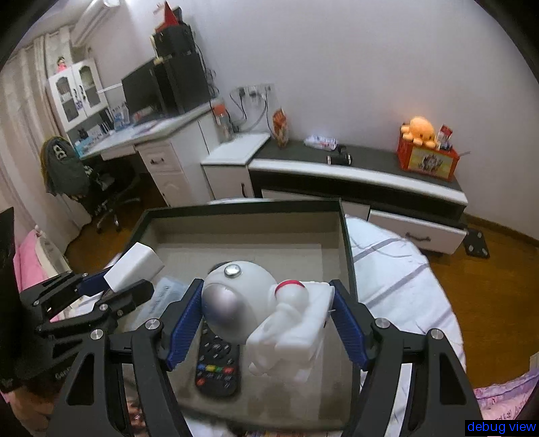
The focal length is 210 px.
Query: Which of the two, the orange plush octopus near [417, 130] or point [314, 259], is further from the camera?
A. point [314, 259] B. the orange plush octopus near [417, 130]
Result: B.
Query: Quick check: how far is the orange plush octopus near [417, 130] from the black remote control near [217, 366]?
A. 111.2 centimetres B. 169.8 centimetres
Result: A.
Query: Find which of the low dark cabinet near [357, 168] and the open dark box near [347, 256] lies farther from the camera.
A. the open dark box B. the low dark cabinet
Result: B.
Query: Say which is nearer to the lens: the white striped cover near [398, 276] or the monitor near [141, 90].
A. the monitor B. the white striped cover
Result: B.
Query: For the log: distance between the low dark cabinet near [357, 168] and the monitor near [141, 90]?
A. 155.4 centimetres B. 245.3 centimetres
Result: A.
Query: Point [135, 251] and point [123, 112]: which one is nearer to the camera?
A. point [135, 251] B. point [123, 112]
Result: A.
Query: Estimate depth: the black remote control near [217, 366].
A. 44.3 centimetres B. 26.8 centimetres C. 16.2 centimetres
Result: C.
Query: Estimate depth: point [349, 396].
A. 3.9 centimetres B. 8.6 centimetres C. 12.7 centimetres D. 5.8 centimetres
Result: C.
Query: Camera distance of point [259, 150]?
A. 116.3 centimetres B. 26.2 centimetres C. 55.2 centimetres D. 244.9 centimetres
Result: A.
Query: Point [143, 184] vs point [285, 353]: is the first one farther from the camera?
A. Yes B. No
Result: A.
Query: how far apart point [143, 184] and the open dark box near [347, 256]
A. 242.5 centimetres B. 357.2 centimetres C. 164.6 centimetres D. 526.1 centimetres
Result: A.
